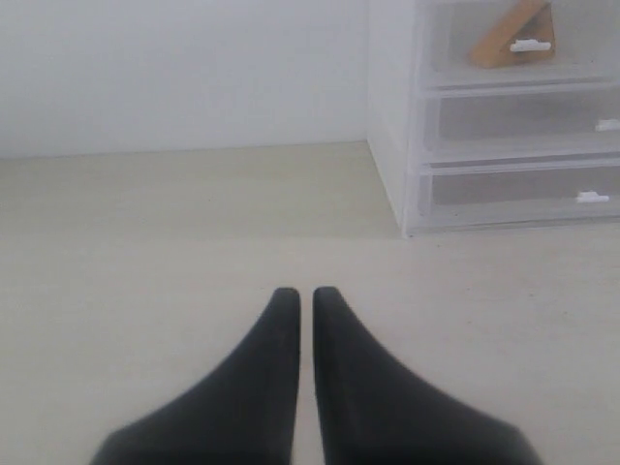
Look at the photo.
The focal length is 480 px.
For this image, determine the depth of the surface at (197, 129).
about 69.3cm

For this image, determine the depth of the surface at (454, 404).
about 6.5cm

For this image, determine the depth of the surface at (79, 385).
about 34.3cm

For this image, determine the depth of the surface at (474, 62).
about 40.6cm

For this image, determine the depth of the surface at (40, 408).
about 32.7cm

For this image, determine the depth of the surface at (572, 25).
about 38.9cm

